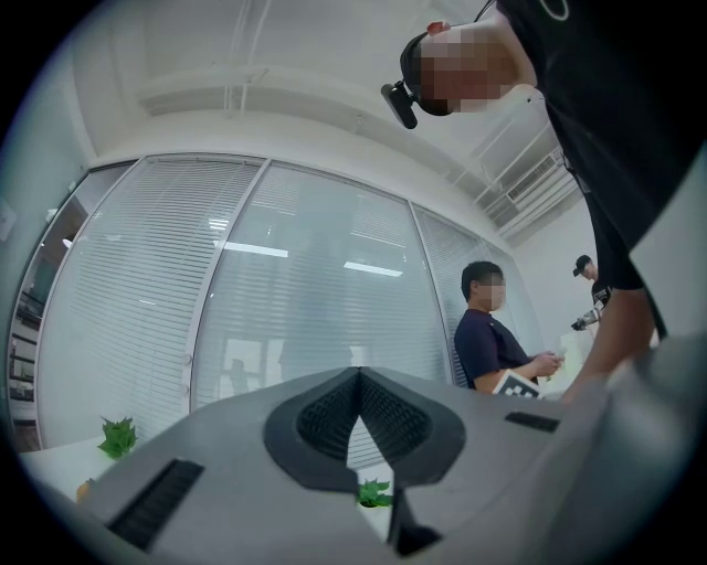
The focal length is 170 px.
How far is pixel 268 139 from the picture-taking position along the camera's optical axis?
108.1 centimetres

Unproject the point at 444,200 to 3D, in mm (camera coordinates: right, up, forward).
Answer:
(1078, 973, 1726)

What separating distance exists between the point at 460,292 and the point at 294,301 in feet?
3.409

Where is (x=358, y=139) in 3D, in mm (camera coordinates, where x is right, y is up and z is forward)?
(55, 1749, 1677)

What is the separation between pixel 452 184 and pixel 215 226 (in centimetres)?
301.9

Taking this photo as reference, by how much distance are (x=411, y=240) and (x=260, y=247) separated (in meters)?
0.906

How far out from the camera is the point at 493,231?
2071 millimetres

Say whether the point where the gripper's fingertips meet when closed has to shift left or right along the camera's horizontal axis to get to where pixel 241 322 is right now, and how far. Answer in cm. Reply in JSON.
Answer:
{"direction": "left", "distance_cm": 40.1}

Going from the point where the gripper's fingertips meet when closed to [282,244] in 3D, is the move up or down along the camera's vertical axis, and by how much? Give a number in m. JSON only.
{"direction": "up", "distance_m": 0.223}

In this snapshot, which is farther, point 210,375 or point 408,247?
point 408,247

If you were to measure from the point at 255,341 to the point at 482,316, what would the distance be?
957 millimetres

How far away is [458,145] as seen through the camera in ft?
5.377

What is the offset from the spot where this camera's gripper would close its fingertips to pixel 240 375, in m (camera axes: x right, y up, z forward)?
(-0.374, -0.250, 0.323)

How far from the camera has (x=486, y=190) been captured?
2.022 metres

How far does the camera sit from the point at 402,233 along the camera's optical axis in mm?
1072

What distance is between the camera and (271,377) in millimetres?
470

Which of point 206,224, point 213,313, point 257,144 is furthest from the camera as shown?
point 257,144

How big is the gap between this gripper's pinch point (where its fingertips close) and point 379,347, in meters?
0.602

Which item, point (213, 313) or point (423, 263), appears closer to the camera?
point (213, 313)

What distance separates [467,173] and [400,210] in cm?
194.1

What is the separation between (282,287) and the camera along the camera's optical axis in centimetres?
62.7

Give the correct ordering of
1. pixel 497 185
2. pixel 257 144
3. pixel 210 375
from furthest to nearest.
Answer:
pixel 497 185 → pixel 257 144 → pixel 210 375

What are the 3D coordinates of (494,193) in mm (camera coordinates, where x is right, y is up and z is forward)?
(2336, 1472, 2093)

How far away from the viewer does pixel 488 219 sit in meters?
2.273

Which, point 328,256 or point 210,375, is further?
point 328,256

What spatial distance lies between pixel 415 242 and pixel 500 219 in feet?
8.782

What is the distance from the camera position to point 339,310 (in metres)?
0.675
